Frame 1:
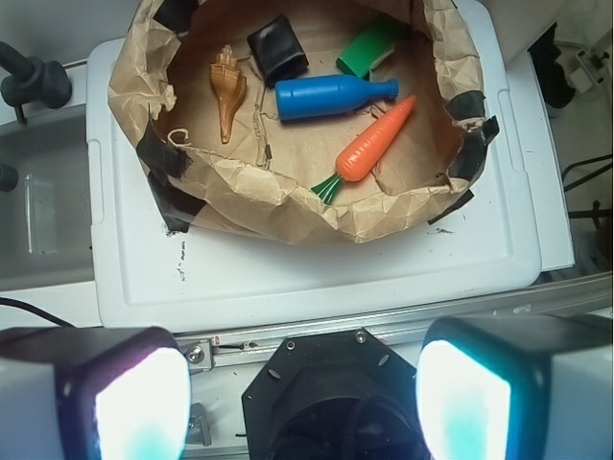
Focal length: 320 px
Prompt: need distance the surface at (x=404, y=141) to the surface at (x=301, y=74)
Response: That's roughly 0.116 m.

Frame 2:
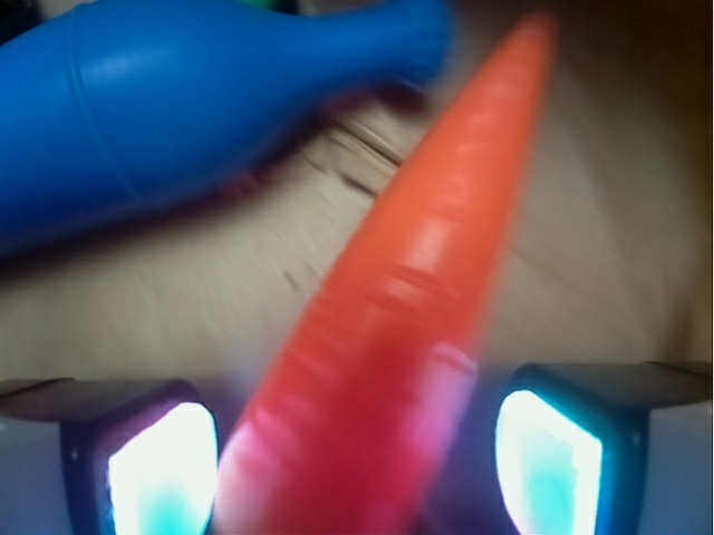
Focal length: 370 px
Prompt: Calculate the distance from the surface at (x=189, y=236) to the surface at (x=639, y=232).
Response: That's roughly 0.102 m.

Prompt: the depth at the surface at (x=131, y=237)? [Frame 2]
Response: Around 0.081 m.

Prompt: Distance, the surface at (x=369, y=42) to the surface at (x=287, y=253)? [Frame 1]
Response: The distance is about 0.210 m.

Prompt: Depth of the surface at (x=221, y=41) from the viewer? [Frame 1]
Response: About 0.296 m from the camera.

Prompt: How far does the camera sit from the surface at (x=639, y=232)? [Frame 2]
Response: Roughly 0.078 m from the viewpoint.

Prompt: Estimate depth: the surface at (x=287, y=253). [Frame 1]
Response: 0.284 m from the camera.

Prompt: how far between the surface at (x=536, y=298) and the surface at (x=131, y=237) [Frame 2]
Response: Approximately 0.090 m.

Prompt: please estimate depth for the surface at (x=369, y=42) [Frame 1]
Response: The surface at (x=369, y=42) sits about 0.285 m away.

